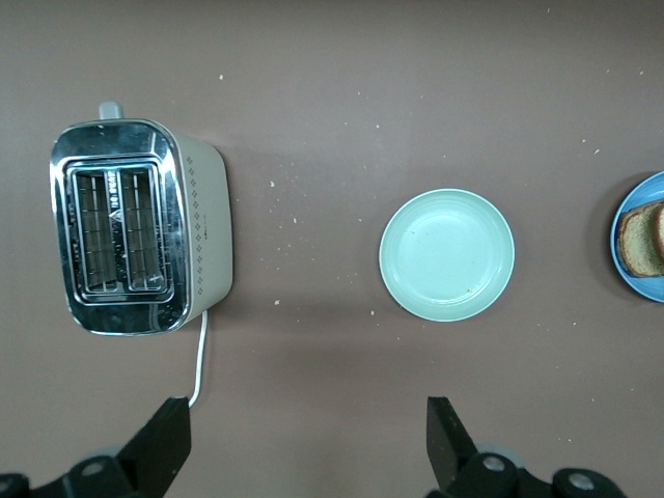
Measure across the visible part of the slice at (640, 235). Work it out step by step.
Actual size ~ 10.2 cm
Endpoints: (640, 206), (640, 276)
Size in the image = 276 - 206 = 70 px
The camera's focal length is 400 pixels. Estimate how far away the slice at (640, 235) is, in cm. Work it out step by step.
Distance = focal length * actual size / size in the image = 400 * 10.2 / 70 = 58.3 cm
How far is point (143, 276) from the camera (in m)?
0.47
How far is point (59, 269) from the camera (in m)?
0.65
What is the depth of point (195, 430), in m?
0.67
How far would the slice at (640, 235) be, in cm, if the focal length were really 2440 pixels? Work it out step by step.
Distance = focal length * actual size / size in the image = 2440 * 10.2 / 70 = 355.5 cm
